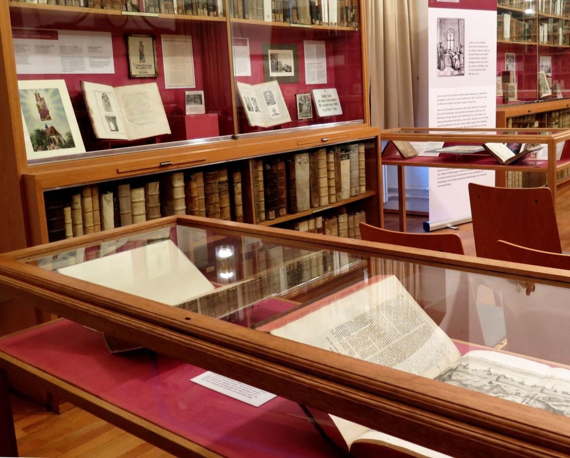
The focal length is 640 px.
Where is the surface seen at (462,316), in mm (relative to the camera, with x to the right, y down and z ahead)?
(302, 148, 1089)

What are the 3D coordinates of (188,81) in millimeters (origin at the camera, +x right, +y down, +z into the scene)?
(-535, -816, 3537)

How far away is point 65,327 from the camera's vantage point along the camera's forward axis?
162 cm

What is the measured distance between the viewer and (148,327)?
0.97 meters

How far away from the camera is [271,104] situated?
12.9 ft

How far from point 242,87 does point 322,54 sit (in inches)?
35.1

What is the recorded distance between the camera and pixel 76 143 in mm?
2848

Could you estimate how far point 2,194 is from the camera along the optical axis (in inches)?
102

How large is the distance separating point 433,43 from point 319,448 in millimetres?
4964

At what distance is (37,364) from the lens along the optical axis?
1385 mm

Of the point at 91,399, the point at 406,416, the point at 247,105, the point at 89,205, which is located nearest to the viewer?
the point at 406,416

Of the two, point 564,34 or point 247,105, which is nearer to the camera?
point 247,105

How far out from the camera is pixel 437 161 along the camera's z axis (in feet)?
13.3

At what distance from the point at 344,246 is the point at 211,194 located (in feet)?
6.42

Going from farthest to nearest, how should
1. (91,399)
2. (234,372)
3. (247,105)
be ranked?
(247,105), (91,399), (234,372)

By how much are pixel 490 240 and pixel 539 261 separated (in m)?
1.12

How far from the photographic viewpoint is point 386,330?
3.35ft

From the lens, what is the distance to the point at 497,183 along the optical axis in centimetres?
453

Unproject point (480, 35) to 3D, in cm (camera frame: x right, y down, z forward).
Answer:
(175, -173, 573)

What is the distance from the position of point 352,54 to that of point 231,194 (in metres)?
1.50

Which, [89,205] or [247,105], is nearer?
[89,205]

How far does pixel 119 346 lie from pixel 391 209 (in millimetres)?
5026
